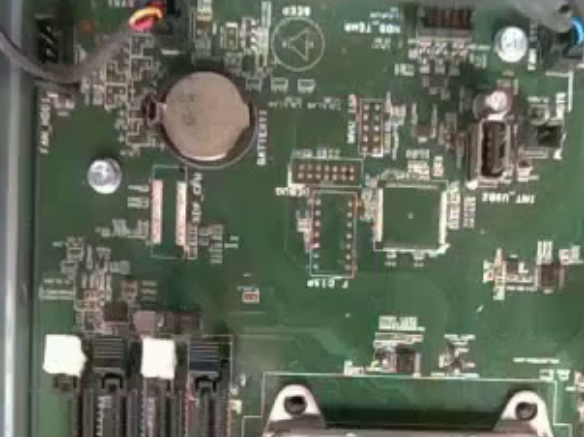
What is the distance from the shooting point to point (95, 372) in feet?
0.573

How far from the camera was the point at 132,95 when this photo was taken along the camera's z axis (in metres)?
0.190

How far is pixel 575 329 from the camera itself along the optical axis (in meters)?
0.181

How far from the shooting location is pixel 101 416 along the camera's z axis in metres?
0.183

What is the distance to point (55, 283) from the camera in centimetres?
18.9

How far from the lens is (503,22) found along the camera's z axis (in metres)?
0.185

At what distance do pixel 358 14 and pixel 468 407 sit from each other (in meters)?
0.099

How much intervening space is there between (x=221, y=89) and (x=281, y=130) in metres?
0.017

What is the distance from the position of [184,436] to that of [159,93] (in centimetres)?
8.0

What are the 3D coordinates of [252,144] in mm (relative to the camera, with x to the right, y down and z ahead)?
(-9, -17, 188)

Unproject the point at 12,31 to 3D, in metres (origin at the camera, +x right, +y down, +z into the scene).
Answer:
(-0.061, -0.041, 0.182)

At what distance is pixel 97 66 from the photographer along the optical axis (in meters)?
0.175

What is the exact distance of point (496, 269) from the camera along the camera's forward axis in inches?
7.20

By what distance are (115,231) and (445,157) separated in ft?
0.266

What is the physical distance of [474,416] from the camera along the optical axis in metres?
0.182

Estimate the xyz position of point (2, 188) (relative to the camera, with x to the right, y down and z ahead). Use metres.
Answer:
(-0.064, -0.006, 0.182)

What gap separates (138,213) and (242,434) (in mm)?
59

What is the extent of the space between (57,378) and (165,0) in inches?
3.37
